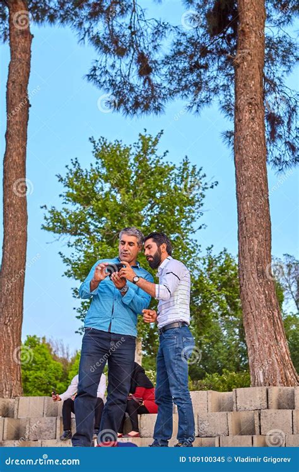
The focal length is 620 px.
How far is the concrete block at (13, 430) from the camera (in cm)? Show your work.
Opposite edges: (3, 429), (27, 429)
Real size ≈ 26.6 cm
Size in the image = 27 - 3 = 24 px
Depth = focal length × real size / size in the image = 620 × 26.6 / 24 = 687.2 cm
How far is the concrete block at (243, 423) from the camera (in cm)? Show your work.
Opposite edges: (227, 423), (259, 423)
Real size ≈ 29.3 cm
Size in the image = 259 - 227 = 32 px
Depth = focal length × real size / size in the image = 620 × 29.3 / 32 = 567.7 cm
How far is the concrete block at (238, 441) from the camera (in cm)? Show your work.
Opposite edges: (219, 441), (252, 441)
Real size ≈ 29.0 cm
Size in the image = 252 - 219 = 33 px
Depth = focal length × real size / size in the image = 620 × 29.0 / 33 = 544.8 cm
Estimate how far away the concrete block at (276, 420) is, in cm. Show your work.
Opposite edges: (260, 422), (292, 422)
Real size ≈ 28.7 cm
Size in the image = 292 - 260 = 32 px
Depth = focal length × real size / size in the image = 620 × 28.7 / 32 = 556.1 cm
